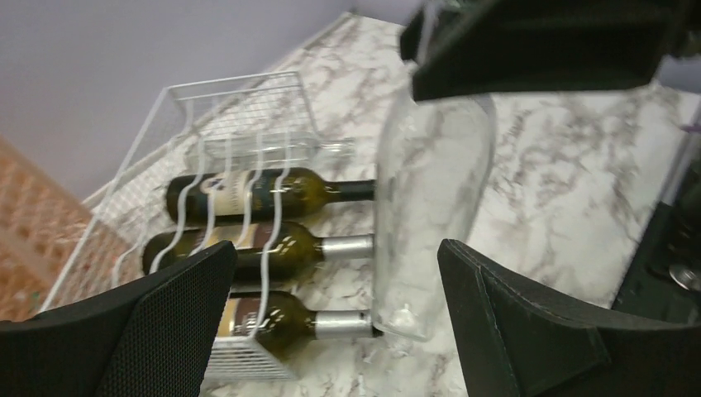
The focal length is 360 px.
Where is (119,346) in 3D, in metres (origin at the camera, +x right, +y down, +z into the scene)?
(-0.050, 0.031, 0.075)

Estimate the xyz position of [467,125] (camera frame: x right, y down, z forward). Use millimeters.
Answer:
(50, -34, 157)

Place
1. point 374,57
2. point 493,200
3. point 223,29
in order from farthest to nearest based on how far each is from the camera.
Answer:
point 374,57, point 223,29, point 493,200

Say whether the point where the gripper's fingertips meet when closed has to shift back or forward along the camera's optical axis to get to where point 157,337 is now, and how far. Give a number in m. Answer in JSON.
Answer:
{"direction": "back", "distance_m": 0.059}

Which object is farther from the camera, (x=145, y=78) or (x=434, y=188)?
(x=145, y=78)

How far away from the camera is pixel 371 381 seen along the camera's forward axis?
0.376 meters

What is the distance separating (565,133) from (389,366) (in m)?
0.433

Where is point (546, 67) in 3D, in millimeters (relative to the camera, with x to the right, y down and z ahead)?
(68, -48, 126)

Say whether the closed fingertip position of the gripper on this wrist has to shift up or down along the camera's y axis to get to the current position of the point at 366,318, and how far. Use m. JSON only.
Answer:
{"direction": "down", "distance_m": 0.097}

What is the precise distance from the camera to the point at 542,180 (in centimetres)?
49.8

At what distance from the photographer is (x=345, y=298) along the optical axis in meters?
0.436

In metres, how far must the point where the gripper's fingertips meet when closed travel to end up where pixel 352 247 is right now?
0.268

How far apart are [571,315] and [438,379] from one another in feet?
1.113

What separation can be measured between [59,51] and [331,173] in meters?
0.430

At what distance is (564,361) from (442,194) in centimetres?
12.5

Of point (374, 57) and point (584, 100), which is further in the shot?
point (374, 57)

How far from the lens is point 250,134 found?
65.9cm

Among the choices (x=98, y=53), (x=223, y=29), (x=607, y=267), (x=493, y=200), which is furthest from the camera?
(x=223, y=29)

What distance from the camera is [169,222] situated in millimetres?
557

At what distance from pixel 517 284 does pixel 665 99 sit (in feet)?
2.180

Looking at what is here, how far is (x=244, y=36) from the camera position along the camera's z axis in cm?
72.6

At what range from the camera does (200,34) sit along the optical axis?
658mm

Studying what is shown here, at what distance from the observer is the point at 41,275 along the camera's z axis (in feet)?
1.135

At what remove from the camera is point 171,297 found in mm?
97

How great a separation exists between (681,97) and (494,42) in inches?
25.30

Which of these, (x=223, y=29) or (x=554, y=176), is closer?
(x=554, y=176)

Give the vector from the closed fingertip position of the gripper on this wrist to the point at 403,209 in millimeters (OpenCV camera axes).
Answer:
(35, -15, 47)
